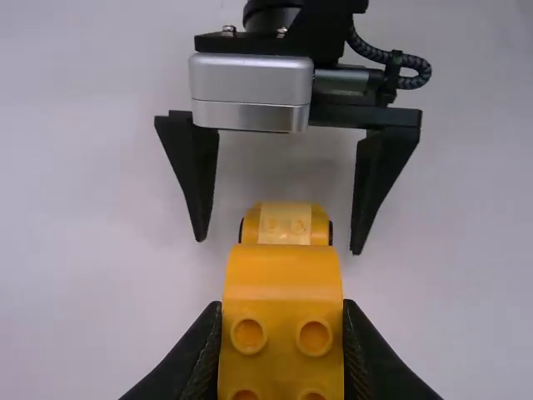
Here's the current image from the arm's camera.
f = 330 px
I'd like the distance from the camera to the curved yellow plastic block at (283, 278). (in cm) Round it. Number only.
9

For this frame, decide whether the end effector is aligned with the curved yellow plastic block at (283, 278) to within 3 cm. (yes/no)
yes

